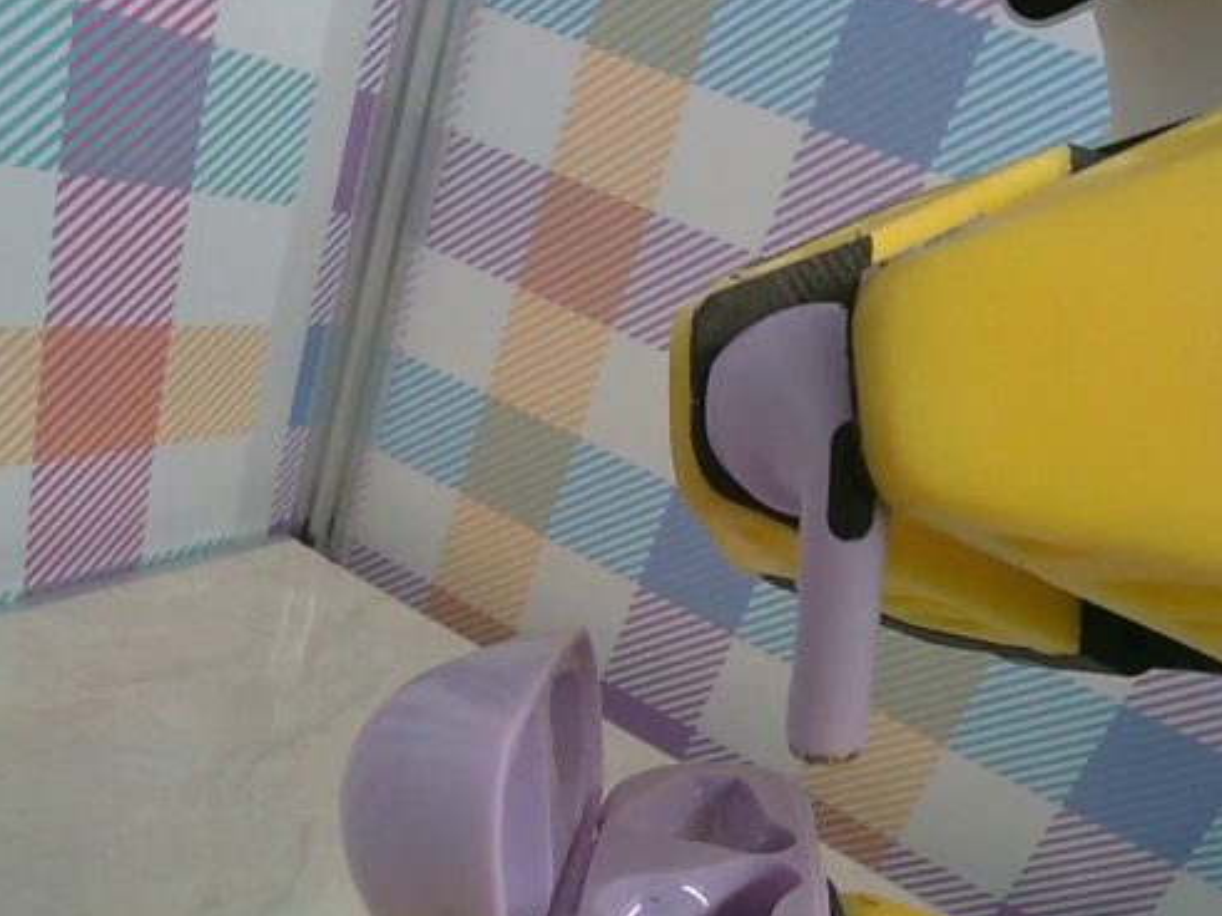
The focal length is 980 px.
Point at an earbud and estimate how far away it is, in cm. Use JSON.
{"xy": [777, 397], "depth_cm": 7.1}
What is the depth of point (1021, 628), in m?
0.109
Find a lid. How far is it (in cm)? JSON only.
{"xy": [474, 777], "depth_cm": 6.2}
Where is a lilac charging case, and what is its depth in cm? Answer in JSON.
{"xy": [673, 909], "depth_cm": 7.3}
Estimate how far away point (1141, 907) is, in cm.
68.1
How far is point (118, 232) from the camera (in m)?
0.585
